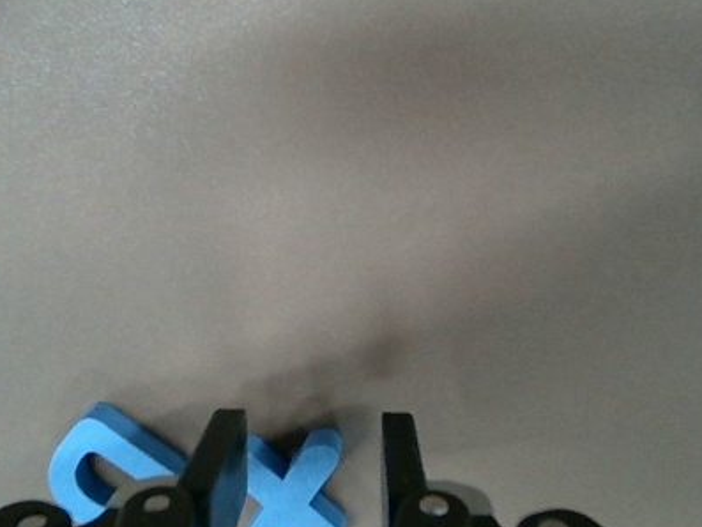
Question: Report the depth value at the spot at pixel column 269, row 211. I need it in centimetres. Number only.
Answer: 15.8

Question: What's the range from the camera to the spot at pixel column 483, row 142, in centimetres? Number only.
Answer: 15.1

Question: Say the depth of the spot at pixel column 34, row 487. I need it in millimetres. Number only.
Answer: 186

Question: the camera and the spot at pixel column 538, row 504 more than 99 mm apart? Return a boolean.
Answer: True

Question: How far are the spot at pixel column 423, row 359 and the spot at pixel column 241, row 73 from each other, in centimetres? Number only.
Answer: 8.0

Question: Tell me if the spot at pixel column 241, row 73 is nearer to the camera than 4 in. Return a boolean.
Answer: False

